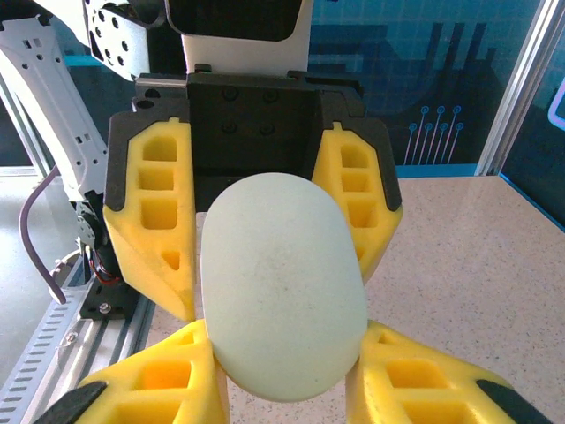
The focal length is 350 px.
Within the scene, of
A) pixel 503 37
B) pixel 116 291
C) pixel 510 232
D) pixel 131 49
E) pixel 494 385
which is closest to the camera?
pixel 494 385

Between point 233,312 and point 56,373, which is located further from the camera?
point 56,373

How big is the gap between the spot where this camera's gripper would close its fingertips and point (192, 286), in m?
0.031

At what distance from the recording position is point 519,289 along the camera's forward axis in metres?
0.513

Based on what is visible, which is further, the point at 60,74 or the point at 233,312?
the point at 60,74

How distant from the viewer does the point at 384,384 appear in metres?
0.062

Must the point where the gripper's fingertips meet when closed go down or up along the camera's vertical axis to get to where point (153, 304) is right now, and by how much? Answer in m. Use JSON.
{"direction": "down", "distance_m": 0.089}

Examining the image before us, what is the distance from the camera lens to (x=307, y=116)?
0.147 m

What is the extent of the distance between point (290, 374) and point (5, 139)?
913 millimetres

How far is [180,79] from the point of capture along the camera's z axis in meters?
0.138

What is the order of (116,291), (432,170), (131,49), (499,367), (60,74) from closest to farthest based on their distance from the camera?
(131,49)
(60,74)
(499,367)
(116,291)
(432,170)

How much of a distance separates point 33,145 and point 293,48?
2.519 feet

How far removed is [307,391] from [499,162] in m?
0.914

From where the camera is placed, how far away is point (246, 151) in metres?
0.156

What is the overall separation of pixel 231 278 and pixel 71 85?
426mm

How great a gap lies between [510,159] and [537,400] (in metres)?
0.590

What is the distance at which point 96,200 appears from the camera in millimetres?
424

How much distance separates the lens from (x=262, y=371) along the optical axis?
0.075 metres

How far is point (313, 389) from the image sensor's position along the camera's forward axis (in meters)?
0.075

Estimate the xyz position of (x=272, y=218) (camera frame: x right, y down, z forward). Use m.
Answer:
(-0.003, 0.001, 0.091)

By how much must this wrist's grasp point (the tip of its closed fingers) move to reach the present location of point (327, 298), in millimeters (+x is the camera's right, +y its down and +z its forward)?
(9, -15, -11)

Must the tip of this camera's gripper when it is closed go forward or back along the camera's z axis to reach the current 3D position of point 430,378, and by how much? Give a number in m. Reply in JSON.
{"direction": "back", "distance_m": 0.028}

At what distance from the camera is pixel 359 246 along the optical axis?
0.111 meters

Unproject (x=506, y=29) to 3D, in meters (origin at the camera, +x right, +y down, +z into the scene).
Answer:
(0.441, -0.368, 0.677)

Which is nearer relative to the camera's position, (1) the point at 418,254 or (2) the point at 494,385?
(2) the point at 494,385

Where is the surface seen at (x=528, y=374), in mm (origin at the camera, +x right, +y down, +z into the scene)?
(290, 189, 405)

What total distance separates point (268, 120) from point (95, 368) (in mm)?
400
